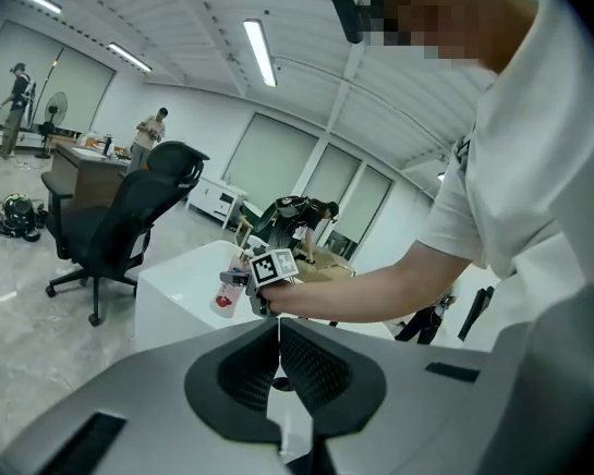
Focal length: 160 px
(1) between the bottle seen at column 226, row 292 and the bathtub seen at column 176, row 296 which is further from camera
Solution: the bathtub
(2) The point at column 174, row 150 — depth? Roughly is fine.
Solution: about 0.5 m
(3) I'd like the distance from the camera to the point at column 373, row 110. Roughly is fine.
Solution: about 2.0 m
(4) From where this photo was taken, how far away is the point at column 255, row 203? Roughly is fine.
Solution: about 3.4 m
(5) Guess how far the point at column 241, row 112 is from the lens. Roughly is fine.
Solution: about 3.0 m
(6) Estimate depth: the point at column 161, row 257. Roughly is fine.
Solution: about 1.4 m
